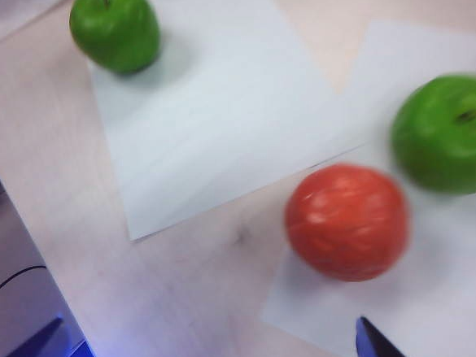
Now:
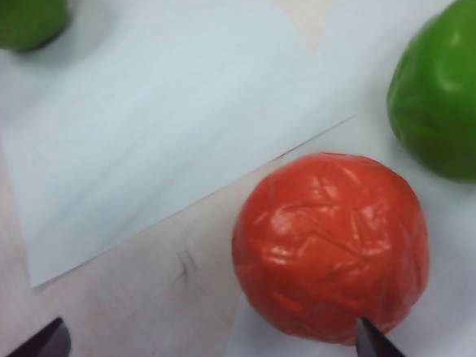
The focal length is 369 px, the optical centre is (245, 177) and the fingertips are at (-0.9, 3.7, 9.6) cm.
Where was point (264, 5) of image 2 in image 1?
[305, 57]
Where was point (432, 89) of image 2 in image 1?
[416, 131]
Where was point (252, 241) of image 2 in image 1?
[300, 211]
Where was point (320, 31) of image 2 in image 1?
[344, 82]
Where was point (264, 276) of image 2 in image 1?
[308, 230]
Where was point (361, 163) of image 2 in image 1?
[371, 171]
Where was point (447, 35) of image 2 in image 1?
[425, 100]
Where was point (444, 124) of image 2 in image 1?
[423, 153]
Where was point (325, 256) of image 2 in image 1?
[347, 219]
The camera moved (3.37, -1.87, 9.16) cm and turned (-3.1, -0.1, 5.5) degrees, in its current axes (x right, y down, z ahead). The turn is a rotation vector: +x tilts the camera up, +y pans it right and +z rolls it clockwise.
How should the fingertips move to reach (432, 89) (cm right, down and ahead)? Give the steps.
Same point in image 1: (416, 131)
Lens distortion: small
With the camera's turn undone = (416, 131) rotated by (3.1, 0.1, -5.5) degrees = (412, 94)
Parallax in x = 412 - 432 = -20 px
Pixels from centre = 412 - 245 = 167 px
Depth = (focal length · move right - pixels from centre · move ahead) / parallax = (369 · 3.37 - 167 · 9.16) / (-20) = (1243.53 - 1529.72) / (-20) = -286.19 / (-20) = 14.3 cm
Right of the camera = (x - centre x) · depth / focal length = (432 - 245) · 14.3 / 369 = 7.2 cm
Down from the camera = (y - centre y) · depth / focal length = (89 - 177) · 14.3 / 369 = -3.4 cm
Offset = (right, down, depth) - fingertips = (7.2, -3.4, 14.3) - (-0.9, 3.7, 9.6) = (8.1, -7.1, 4.7) cm
If I closed now, would that point be between the fingertips? no
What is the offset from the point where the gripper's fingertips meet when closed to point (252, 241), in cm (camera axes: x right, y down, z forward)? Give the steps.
Same point in image 1: (300, 211)
Lens distortion: small
With the camera's turn undone = (300, 211) rotated by (3.1, 0.1, -5.5) degrees = (303, 186)
Parallax in y = 186 - 241 = -55 px
Pixels from centre = 186 - 177 = 9 px
Depth = (focal length · move down - pixels from centre · move ahead) / parallax = (369 · (-1.87) - 9 · 9.16) / (-55) = (-690.03 - 82.44) / (-55) = -772.47 / (-55) = 14.0 cm
Right of the camera = (x - centre x) · depth / focal length = (252 - 245) · 14.0 / 369 = 0.3 cm
Down from the camera = (y - centre y) · depth / focal length = (241 - 177) · 14.0 / 369 = 2.4 cm
Offset = (right, down, depth) - fingertips = (0.3, 2.4, 14.0) - (-0.9, 3.7, 9.6) = (1.2, -1.3, 4.4) cm
If I closed now, would that point be between the fingertips? no
